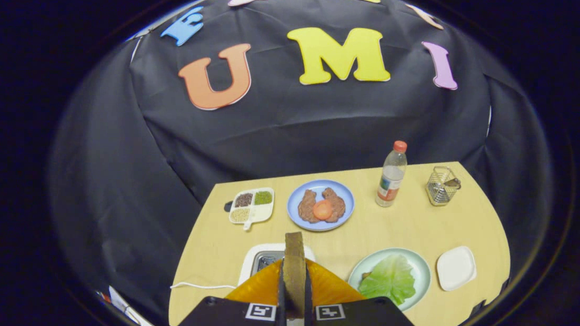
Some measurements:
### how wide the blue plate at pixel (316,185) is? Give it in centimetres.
Measured across, the blue plate at pixel (316,185) comes to 20.4 centimetres.

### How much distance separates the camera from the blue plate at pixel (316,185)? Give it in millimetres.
From the viewpoint of this photo, the blue plate at pixel (316,185) is 578 millimetres away.

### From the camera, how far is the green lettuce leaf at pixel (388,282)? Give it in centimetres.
The green lettuce leaf at pixel (388,282) is at a depth of 27.8 centimetres.

